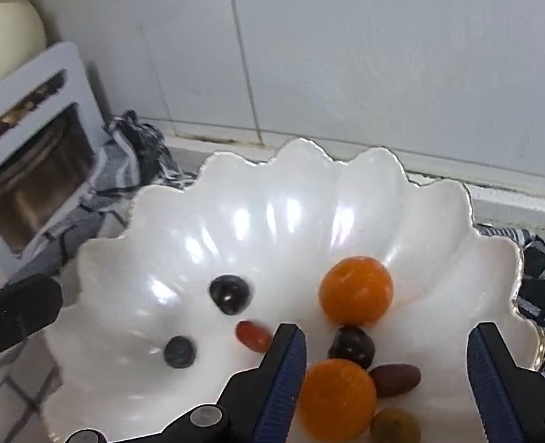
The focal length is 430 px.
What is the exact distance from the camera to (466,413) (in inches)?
7.54

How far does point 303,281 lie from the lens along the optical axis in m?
0.304

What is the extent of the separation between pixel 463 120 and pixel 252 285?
18.9 centimetres

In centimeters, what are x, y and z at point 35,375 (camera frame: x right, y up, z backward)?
(-20.1, -12.0, -30.0)

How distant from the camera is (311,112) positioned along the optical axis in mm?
330

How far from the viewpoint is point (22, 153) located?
0.370 meters

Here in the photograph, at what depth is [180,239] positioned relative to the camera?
0.319 meters

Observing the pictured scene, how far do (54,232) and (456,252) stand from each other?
13.82 inches

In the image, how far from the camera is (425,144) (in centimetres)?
29.7

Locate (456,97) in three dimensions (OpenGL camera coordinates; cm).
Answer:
(11.9, 8.3, -25.9)

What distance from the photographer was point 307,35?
0.937ft

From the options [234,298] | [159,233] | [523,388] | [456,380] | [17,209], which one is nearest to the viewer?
[523,388]

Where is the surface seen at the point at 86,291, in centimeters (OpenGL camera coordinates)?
(-13.0, -4.6, -27.4)

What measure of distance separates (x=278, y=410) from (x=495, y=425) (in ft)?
0.159

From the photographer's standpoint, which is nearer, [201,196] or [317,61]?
[317,61]

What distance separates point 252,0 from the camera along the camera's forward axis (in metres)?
0.287

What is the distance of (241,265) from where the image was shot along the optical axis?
32.1 cm

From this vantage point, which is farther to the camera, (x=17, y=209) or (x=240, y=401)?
(x=17, y=209)

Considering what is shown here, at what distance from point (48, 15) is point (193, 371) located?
41.0 centimetres

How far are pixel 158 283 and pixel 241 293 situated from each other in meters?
0.065

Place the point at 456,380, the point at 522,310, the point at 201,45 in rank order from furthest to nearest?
the point at 201,45 → the point at 522,310 → the point at 456,380

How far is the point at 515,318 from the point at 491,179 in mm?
131
